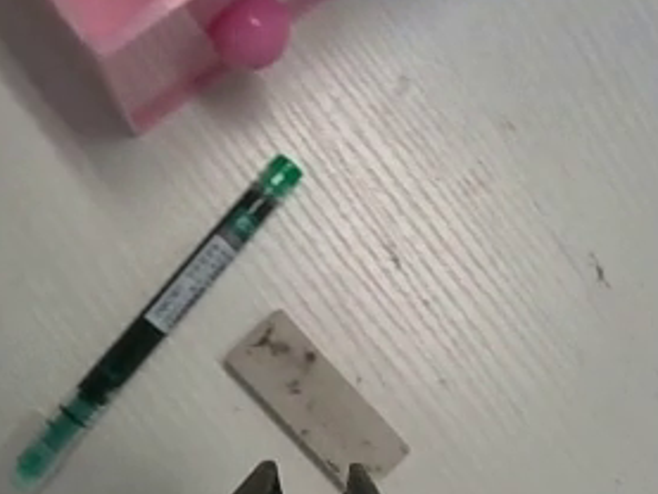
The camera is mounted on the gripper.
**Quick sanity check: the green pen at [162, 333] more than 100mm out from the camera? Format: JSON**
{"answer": true}

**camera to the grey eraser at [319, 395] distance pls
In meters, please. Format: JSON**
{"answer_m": 0.253}

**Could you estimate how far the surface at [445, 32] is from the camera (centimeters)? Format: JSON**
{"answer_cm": 27.8}

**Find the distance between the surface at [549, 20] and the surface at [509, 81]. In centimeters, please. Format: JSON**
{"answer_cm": 2.2}

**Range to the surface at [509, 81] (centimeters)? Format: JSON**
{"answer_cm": 27.9}

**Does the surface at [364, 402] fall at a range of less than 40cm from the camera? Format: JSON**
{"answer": true}

